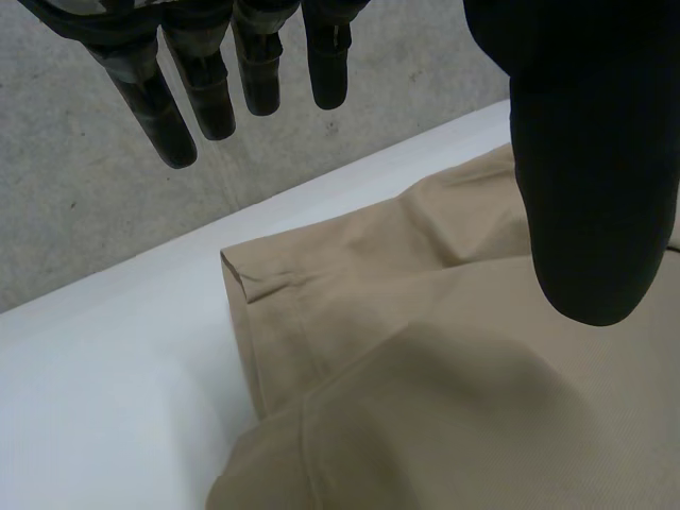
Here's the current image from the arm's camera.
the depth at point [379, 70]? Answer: The image puts point [379, 70] at a depth of 0.764 meters.
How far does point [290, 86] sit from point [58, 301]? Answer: The distance from point [58, 301] to point [290, 86] is 0.467 meters.
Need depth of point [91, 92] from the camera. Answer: From the viewpoint of this photo, point [91, 92] is 0.558 meters away.
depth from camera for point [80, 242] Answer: Point [80, 242] lies at roughly 0.590 meters from the camera.
